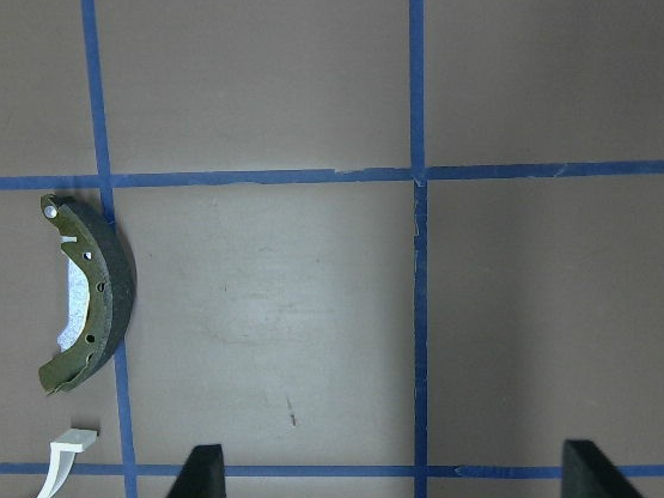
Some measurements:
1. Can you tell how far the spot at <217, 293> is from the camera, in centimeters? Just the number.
43.9
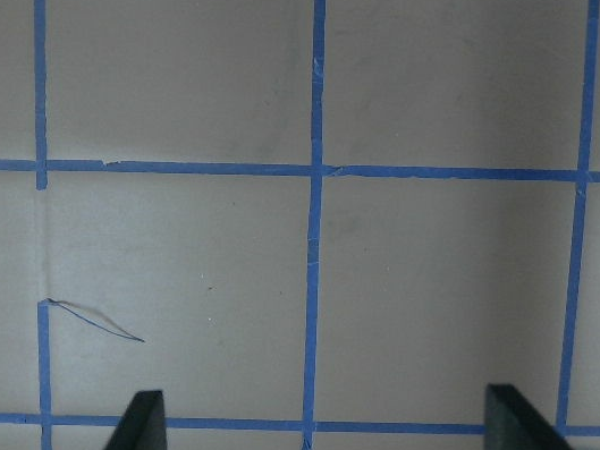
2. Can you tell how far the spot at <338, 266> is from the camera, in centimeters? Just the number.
48.4
